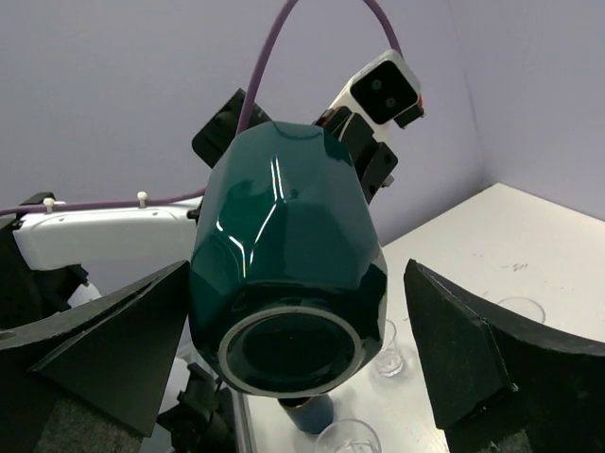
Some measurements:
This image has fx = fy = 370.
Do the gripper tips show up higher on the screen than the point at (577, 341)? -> Yes.
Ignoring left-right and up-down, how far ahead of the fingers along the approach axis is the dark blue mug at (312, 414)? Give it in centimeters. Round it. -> 4 cm from the fingertips.
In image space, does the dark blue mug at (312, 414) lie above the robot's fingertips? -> No.
